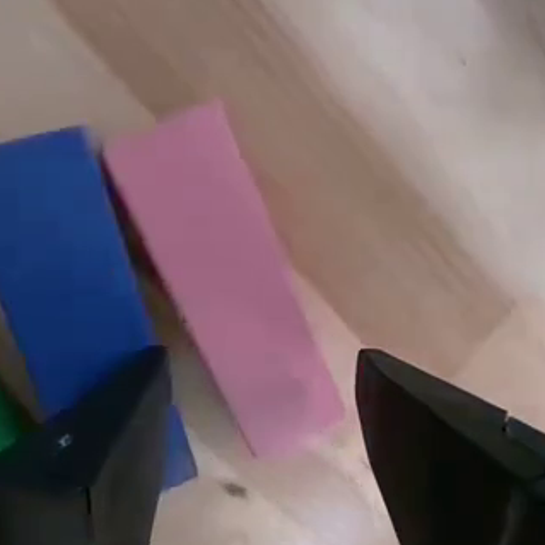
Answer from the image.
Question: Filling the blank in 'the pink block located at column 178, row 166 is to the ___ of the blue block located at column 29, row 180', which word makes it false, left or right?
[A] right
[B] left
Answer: [B]

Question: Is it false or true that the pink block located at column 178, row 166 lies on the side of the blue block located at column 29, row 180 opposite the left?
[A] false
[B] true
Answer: [B]

